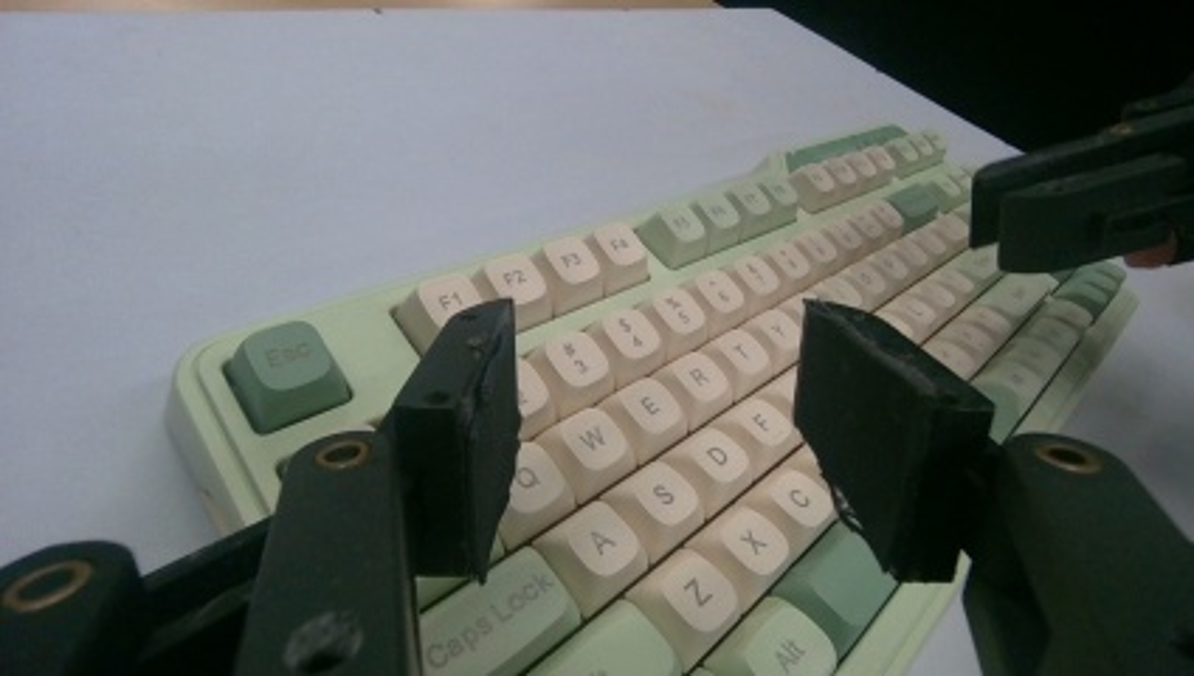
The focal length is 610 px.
Which way the keyboard at (x=682, y=567) moves to reach the green Esc key, left or right in the image: left.
Vertical direction of the keyboard at (x=682, y=567) from the green Esc key in the frame: down
